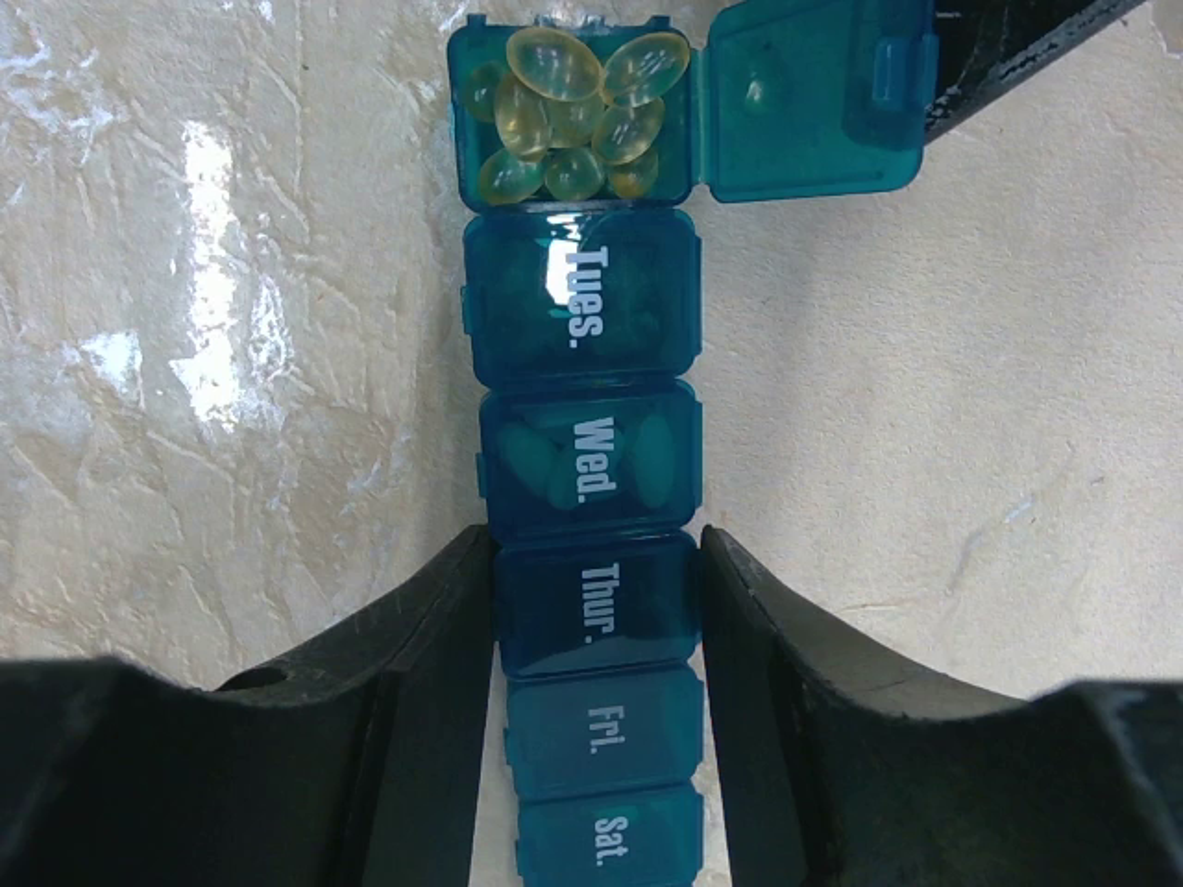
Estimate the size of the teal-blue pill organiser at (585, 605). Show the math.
Real size ≈ 3.7 cm
Opposite edges: (498, 613), (695, 598)
Size in the image = √((695 - 498)² + (613 - 598)²) = 198 px
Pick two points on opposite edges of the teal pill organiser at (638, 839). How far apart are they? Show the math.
Real size ≈ 3.9 cm
Opposite edges: (520, 835), (701, 835)
Size in the image = 701 - 520 = 181 px
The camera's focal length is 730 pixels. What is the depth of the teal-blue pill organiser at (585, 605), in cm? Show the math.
Distance from the camera = focal length × real size / size in the image = 730 × 3.7 / 198 = 13.6 cm
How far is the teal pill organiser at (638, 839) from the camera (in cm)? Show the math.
Distance from the camera = focal length × real size / size in the image = 730 × 3.9 / 181 = 15.7 cm
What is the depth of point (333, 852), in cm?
6.4
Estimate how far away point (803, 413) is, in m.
0.161
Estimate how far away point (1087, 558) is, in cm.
19.1
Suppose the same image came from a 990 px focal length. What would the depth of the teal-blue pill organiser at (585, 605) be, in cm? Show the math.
Distance from the camera = focal length × real size / size in the image = 990 × 3.7 / 198 = 18.5 cm
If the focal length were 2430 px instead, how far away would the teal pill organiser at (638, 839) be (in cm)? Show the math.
Distance from the camera = focal length × real size / size in the image = 2430 × 3.9 / 181 = 52.4 cm
